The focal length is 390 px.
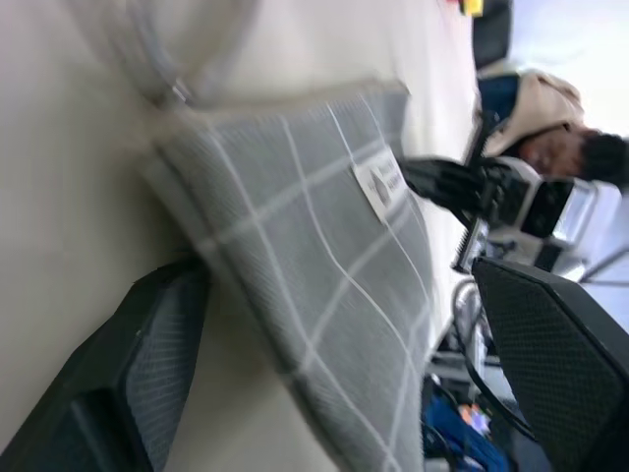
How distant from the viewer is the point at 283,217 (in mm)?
90

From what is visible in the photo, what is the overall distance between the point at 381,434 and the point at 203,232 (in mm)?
68

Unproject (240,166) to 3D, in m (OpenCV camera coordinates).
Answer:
(-0.015, -0.014, 0.078)

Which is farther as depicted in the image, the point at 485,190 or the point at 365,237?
the point at 485,190

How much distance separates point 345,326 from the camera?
0.103 meters

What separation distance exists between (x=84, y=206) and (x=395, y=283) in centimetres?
10.6

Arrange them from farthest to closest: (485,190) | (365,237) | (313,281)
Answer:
(485,190), (365,237), (313,281)

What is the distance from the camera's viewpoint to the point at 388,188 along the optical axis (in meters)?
0.161

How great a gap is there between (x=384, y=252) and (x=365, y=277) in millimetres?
22

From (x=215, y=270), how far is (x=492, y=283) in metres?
0.065

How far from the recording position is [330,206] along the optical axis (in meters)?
0.117

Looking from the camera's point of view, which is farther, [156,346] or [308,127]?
[308,127]

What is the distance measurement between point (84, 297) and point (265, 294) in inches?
1.33

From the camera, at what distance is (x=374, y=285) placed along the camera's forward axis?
5.16 inches

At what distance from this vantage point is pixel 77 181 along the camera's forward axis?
7.1 centimetres

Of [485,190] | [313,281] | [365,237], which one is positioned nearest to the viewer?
[313,281]

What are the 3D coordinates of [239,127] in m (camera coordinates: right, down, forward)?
(-0.015, -0.022, 0.079)

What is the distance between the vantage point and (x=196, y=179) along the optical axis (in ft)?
0.232

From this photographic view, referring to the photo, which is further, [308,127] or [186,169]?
[308,127]

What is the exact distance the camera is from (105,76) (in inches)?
2.92

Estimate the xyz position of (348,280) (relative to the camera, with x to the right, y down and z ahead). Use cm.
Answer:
(1.0, 1.3, 11.5)

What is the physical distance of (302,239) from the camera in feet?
0.316

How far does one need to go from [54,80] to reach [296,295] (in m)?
0.062
